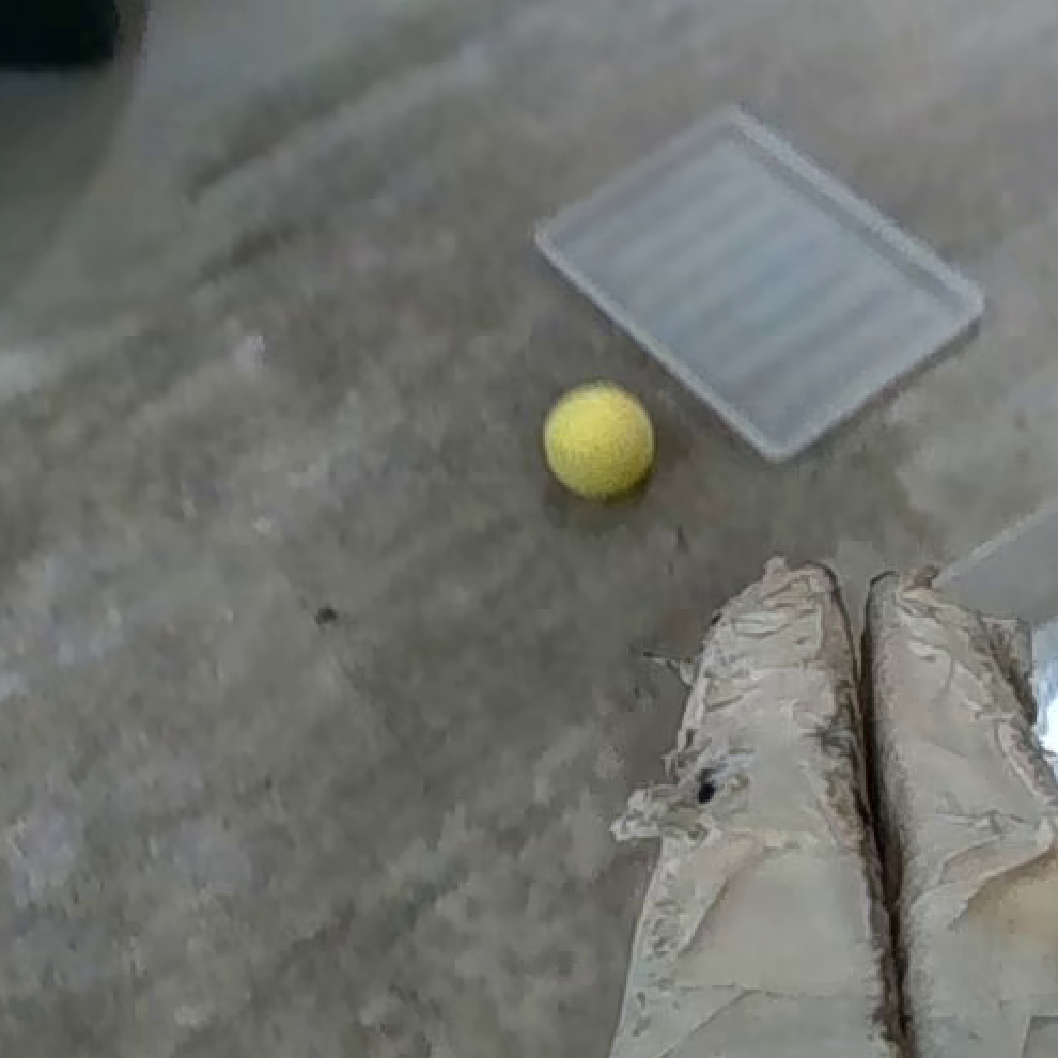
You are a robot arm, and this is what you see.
Can you estimate how wide the tennis ball at (601, 424) actually is?
Answer: Approximately 6.5cm
For this image, determine the depth of the tennis ball at (601, 424).
Answer: Approximately 81.1cm
